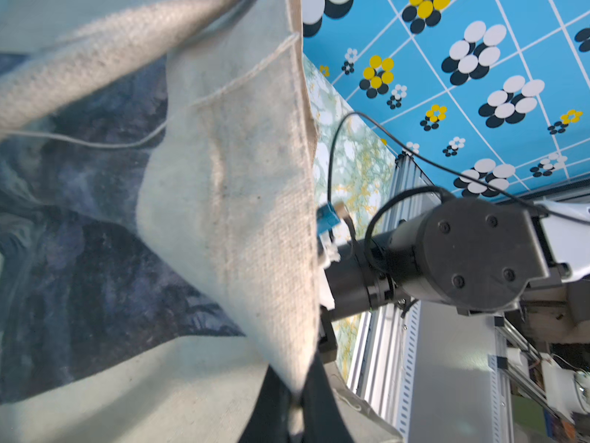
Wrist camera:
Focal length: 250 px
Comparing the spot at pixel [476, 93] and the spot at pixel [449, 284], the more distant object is the spot at pixel [476, 93].
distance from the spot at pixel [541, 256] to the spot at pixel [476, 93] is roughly fifty-six centimetres
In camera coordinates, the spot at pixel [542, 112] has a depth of fifty-three centimetres.
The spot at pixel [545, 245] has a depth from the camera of twenty-one centimetres.
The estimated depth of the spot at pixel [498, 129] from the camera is sixty centimetres.
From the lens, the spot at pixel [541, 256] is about fifteen centimetres away.
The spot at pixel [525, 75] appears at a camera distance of forty-nine centimetres.
